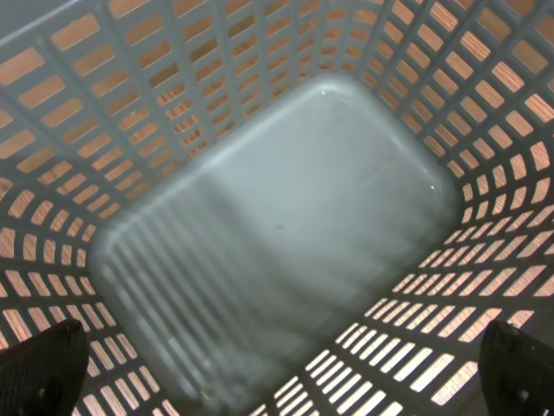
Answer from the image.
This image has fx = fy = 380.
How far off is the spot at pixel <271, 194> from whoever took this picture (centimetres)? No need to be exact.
Looks like 41 cm.
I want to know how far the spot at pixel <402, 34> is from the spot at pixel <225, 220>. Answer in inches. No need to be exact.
Close to 10 in.
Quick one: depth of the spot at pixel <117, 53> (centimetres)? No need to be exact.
It's about 25 cm away.
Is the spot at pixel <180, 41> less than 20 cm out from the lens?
No.
